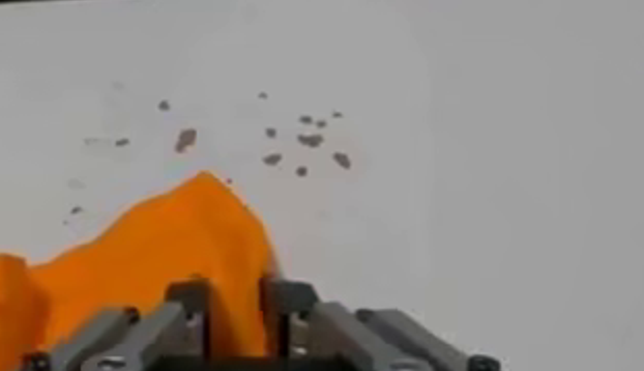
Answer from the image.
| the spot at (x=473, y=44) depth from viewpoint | 35.6 centimeters. |
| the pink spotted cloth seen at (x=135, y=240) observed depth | Pink spotted cloth not visible. |
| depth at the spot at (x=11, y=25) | 38.8 centimeters. |
